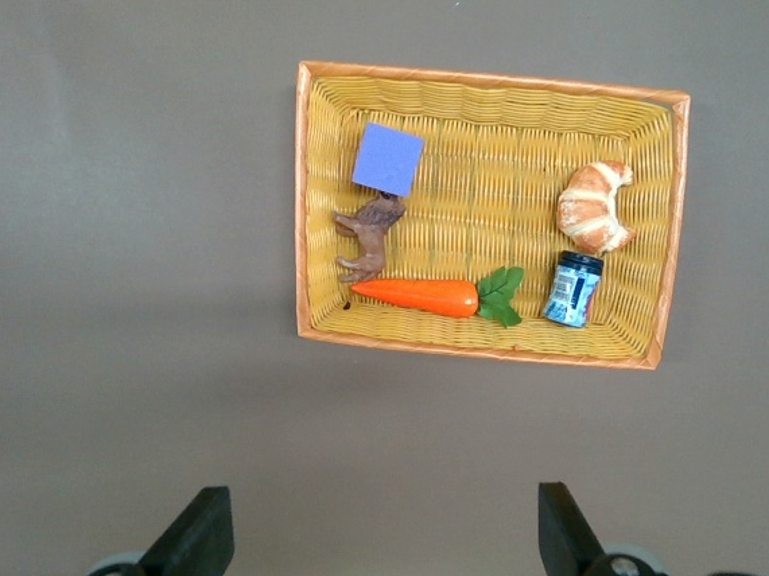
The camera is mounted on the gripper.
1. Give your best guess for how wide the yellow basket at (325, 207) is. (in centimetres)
39.4 cm wide.
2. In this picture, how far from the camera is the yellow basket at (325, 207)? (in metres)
Approximately 0.569 m.
